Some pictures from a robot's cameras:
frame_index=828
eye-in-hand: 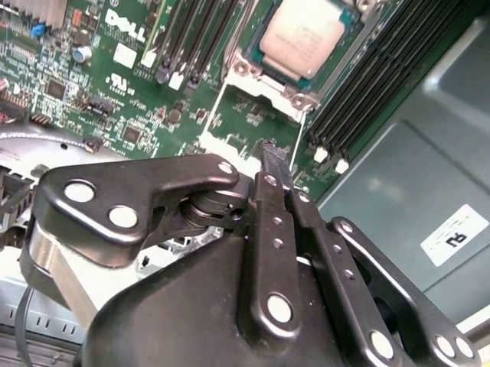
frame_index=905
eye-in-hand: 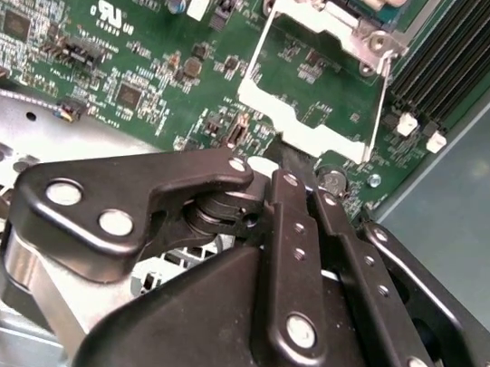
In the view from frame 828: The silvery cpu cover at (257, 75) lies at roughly 205 millimeters from the camera.
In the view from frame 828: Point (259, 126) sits 230 millimeters from the camera.
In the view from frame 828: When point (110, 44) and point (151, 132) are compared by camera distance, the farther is point (151, 132).
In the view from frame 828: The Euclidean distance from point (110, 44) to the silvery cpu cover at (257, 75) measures 99 millimeters.
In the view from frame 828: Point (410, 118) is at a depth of 208 millimeters.
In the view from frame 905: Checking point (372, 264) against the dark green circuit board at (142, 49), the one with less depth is point (372, 264).
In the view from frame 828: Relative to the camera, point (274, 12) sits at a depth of 181 millimeters.
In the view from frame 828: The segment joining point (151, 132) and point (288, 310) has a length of 197 millimeters.
